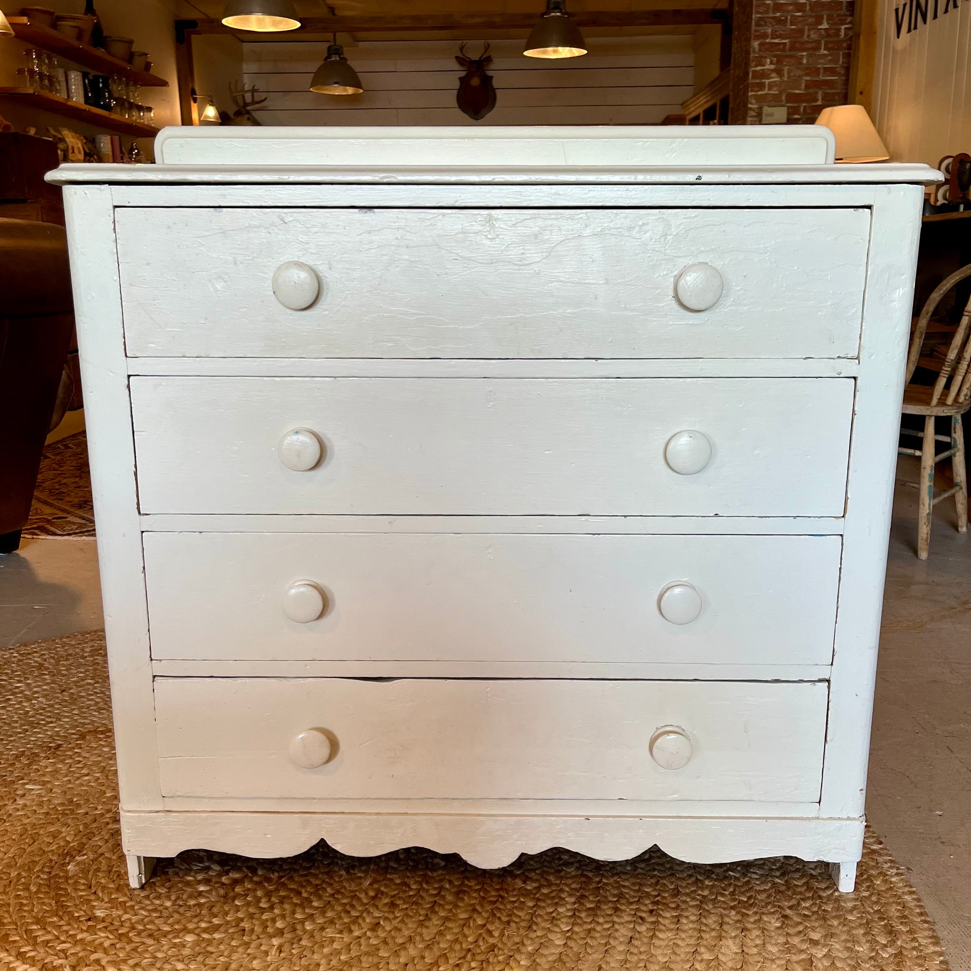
Q1. Find the distance between the white painted dresser at pixel (x=494, y=487) and the camera. Give it in feet. Leave out the unit.
A1. 5.3

Q2. Estimate depth: the dresser top. Give it in feet. Leave out the unit.
A2. 5.2

Q3. Say which is more distant from the camera: pixel (x=450, y=832) or pixel (x=949, y=756).
A3. pixel (x=949, y=756)

Q4. Estimate the camera's range to the second drawer at pixel (x=495, y=445). Give it in feet. Leave out the unit.
A4. 5.3

